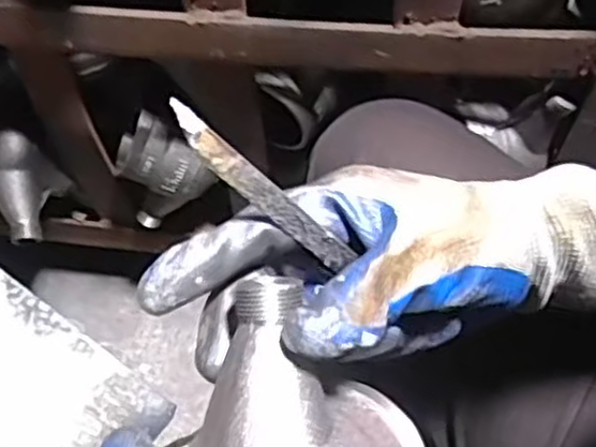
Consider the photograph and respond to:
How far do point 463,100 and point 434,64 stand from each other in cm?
8.6

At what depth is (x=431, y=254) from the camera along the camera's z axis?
0.921ft

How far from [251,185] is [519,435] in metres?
0.250

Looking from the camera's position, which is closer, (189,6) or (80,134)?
(189,6)

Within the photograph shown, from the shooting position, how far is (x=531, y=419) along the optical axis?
436 millimetres

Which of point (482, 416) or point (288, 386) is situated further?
point (482, 416)

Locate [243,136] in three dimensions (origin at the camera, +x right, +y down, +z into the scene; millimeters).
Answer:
(-43, -70, 620)

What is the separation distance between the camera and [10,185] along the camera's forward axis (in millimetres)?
667

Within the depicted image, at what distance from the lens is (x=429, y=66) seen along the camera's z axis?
0.500 m

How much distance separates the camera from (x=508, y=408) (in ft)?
1.453

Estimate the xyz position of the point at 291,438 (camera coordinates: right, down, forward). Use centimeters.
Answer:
(-0.2, 7.5, 26.7)

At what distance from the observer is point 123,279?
912 mm

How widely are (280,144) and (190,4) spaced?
0.522 feet

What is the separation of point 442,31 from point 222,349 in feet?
0.881

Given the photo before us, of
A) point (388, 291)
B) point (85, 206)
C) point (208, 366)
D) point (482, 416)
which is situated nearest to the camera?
point (388, 291)

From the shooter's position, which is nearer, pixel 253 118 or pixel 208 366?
pixel 208 366

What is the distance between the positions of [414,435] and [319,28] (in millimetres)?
269

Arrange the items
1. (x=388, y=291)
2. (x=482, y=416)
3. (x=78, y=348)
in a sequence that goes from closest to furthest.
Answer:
(x=388, y=291)
(x=482, y=416)
(x=78, y=348)

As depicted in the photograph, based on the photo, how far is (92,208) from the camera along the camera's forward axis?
771 millimetres

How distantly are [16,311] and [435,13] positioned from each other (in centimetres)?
35.4

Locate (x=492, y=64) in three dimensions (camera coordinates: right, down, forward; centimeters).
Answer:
(12.4, -10.1, 49.3)

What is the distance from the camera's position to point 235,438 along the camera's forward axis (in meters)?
0.269

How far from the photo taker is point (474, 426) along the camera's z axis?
0.458m
